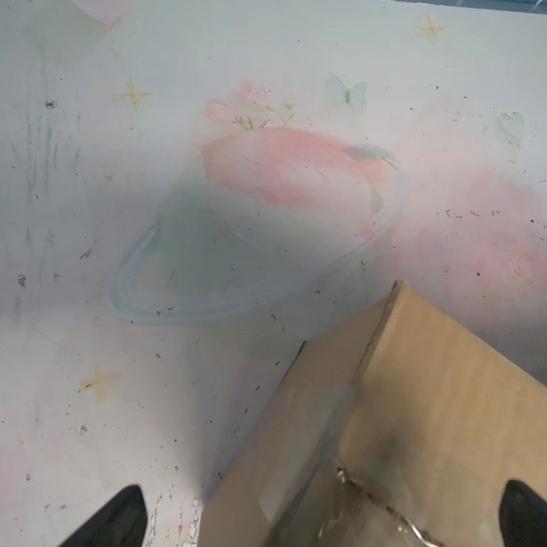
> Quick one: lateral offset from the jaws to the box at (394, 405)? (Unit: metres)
0.026 m right
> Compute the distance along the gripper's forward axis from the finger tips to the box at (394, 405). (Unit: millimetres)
31 mm
